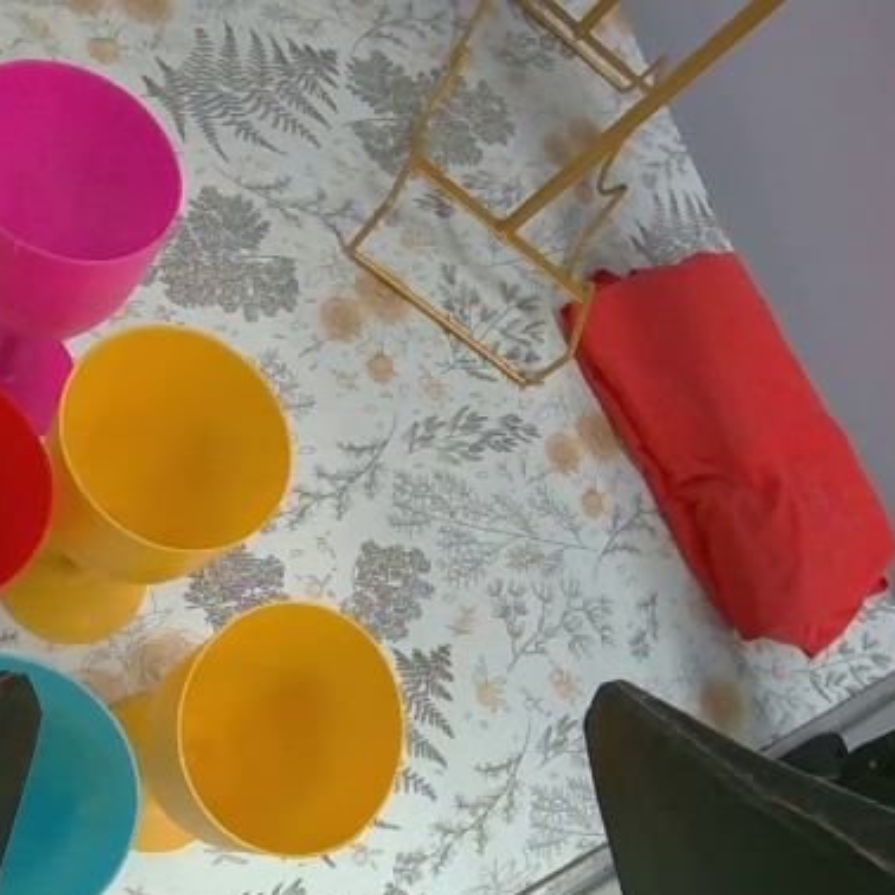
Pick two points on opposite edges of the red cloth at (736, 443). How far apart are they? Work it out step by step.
Real size: about 30.6 cm
Opposite edges: (642, 271), (840, 633)
Apparent size = sqrt((840 - 642)^2 + (633 - 271)^2) = 413 px
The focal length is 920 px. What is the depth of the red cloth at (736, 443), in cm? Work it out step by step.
Distance = focal length * real size / apparent size = 920 * 30.6 / 413 = 68.2 cm
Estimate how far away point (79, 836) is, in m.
0.279
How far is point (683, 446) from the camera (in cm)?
64.6
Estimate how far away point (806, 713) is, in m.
0.660
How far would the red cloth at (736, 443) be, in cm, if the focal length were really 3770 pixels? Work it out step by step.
Distance = focal length * real size / apparent size = 3770 * 30.6 / 413 = 279.3 cm
